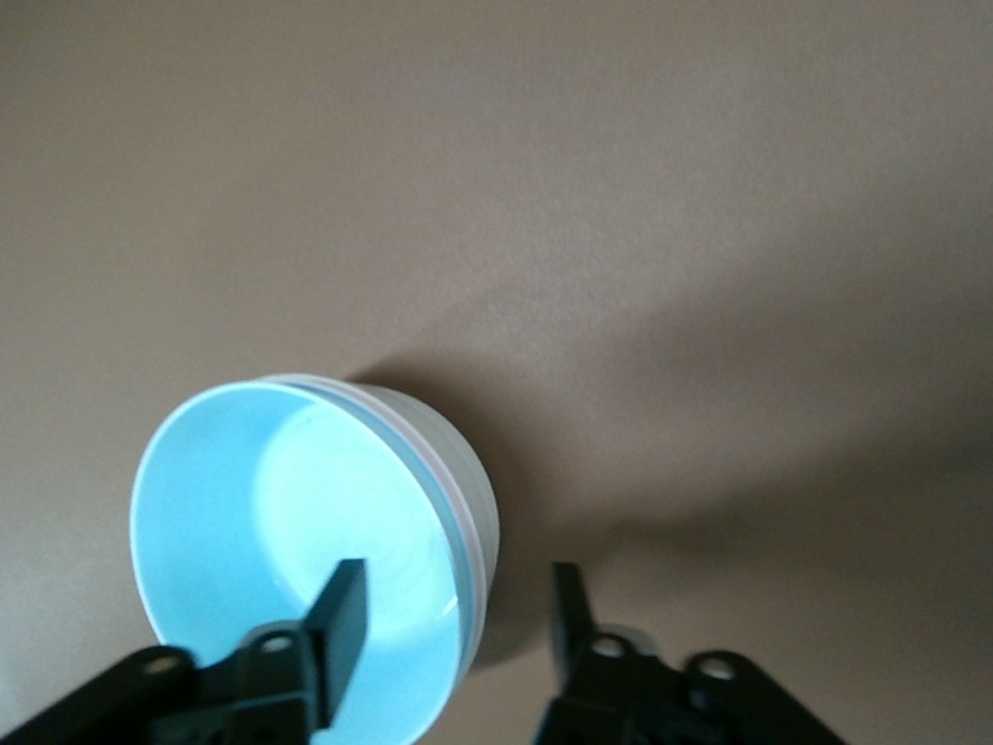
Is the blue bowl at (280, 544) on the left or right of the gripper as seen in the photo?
Looks like left.
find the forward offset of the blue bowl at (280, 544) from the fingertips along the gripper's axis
Still 6.7 cm.
